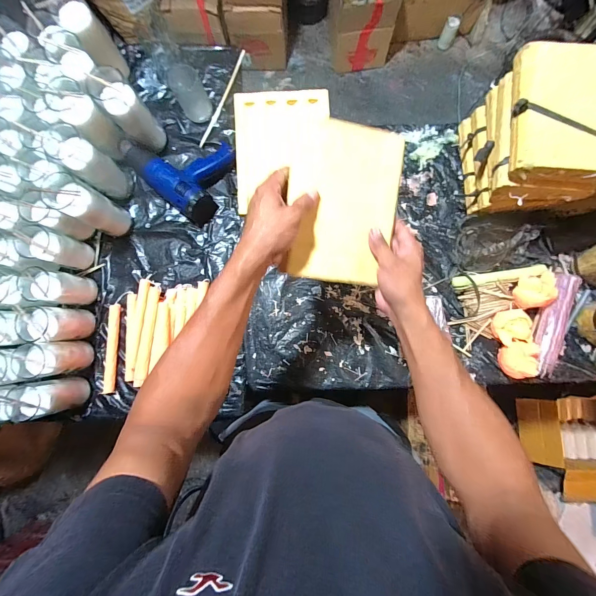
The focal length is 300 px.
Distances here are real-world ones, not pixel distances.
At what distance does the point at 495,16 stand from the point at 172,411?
2072 mm

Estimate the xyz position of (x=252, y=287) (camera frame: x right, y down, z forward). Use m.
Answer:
(-0.055, -0.012, 0.361)

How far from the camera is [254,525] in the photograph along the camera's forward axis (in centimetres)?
21.1

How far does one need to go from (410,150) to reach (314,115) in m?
0.29

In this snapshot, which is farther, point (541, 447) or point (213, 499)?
point (541, 447)

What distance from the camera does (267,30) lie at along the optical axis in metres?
1.34

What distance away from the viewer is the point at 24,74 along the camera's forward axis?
2.042 feet

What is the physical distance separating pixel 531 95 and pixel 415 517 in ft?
2.04

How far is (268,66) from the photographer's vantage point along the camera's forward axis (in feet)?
4.78

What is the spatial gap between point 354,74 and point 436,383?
64.12 inches

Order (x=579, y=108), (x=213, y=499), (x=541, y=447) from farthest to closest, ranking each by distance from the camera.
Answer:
1. (x=541, y=447)
2. (x=579, y=108)
3. (x=213, y=499)

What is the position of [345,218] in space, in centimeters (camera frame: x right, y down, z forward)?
(6.6, -11.0, 41.2)

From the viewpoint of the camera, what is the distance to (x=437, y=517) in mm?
244

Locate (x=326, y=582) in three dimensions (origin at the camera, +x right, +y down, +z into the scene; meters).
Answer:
(0.017, 0.176, 0.183)

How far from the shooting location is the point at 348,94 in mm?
1438

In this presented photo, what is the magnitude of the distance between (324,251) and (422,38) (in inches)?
65.39

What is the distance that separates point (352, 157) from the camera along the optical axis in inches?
15.92

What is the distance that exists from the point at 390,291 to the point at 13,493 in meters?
1.77

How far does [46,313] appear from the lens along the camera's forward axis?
54.8cm

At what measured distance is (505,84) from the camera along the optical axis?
1.731 feet

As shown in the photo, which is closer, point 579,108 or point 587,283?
point 579,108

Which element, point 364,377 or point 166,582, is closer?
point 166,582

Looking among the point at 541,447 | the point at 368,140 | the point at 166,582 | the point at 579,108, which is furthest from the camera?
the point at 541,447
